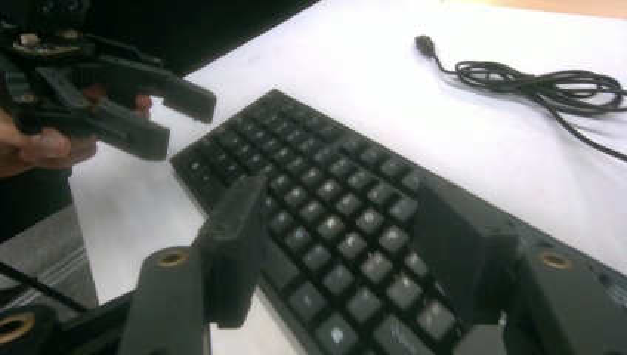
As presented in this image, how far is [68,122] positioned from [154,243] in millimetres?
113

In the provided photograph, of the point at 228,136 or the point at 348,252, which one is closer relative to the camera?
the point at 348,252

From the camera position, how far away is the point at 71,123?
17.6cm

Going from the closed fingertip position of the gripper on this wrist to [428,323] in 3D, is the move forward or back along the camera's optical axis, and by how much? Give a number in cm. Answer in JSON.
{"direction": "forward", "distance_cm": 3.5}

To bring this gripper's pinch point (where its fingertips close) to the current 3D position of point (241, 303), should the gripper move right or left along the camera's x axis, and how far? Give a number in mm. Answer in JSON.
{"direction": "left", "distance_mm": 25}

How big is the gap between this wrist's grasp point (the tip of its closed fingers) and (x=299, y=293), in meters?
0.09

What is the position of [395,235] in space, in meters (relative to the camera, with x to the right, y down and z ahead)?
(0.046, 0.033, 0.181)

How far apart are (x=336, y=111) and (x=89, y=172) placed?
10.65 inches

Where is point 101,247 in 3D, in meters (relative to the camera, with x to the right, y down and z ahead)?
(-0.174, 0.058, 0.263)

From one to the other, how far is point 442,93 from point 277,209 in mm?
189

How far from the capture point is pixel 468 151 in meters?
0.24

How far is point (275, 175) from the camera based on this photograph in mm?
241

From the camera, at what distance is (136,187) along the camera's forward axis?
305 mm

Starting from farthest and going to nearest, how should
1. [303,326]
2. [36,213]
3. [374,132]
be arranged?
[36,213], [374,132], [303,326]

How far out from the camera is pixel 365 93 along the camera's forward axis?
0.32 metres

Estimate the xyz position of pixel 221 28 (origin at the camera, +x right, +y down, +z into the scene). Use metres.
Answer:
(-0.154, -0.250, 0.538)

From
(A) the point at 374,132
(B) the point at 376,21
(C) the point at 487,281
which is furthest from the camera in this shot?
(B) the point at 376,21

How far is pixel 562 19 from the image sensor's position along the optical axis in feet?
1.08

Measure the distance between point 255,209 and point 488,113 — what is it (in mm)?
246

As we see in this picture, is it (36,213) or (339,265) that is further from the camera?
(36,213)

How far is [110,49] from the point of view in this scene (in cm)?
23.8

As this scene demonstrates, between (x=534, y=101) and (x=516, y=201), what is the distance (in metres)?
0.10

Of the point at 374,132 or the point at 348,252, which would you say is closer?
the point at 348,252

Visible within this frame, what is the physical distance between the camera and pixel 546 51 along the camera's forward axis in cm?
30.0

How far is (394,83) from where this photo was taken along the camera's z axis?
32.2cm

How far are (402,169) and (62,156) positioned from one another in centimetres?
21.7

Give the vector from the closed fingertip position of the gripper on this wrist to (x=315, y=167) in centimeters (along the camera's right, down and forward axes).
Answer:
(-0.7, -1.4, 13.0)
